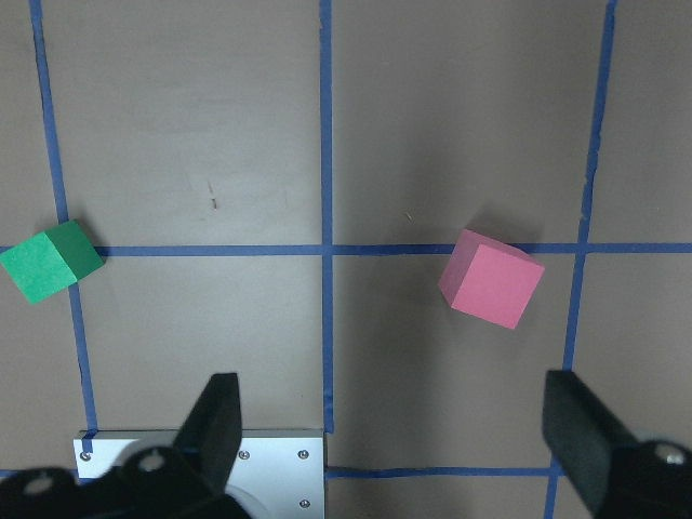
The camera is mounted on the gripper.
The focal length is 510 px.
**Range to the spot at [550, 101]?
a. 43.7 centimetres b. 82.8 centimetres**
a

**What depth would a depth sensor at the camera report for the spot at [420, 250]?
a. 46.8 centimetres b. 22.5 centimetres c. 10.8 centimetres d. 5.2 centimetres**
a

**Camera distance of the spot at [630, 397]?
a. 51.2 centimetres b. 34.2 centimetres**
a

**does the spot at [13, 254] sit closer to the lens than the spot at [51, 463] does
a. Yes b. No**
a

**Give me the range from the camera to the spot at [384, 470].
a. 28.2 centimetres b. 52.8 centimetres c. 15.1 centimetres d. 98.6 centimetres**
b

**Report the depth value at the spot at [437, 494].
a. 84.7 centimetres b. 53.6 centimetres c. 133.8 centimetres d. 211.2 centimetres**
b

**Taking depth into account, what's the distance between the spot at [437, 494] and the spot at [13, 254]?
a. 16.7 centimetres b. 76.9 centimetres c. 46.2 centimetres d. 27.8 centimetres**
c

